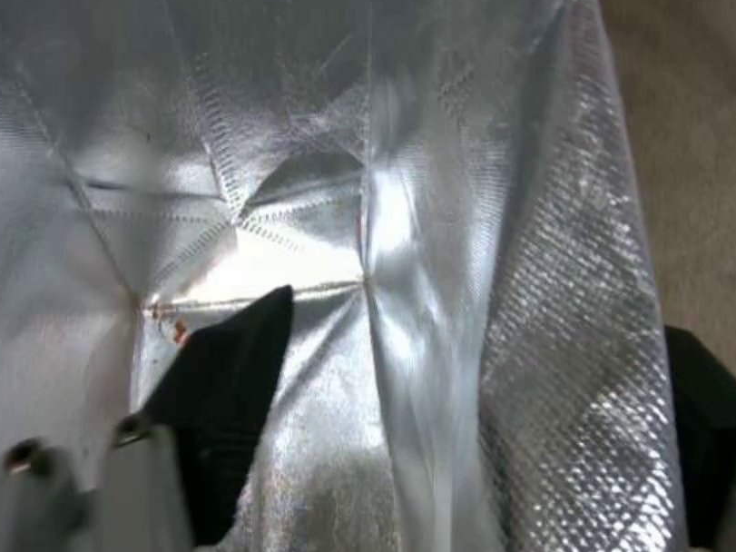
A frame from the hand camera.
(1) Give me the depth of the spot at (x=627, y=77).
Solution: about 53.1 centimetres
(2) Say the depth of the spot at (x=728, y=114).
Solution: about 49.5 centimetres
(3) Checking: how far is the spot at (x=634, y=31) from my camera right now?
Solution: about 58.1 centimetres
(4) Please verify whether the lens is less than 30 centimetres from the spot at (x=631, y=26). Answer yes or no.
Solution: no
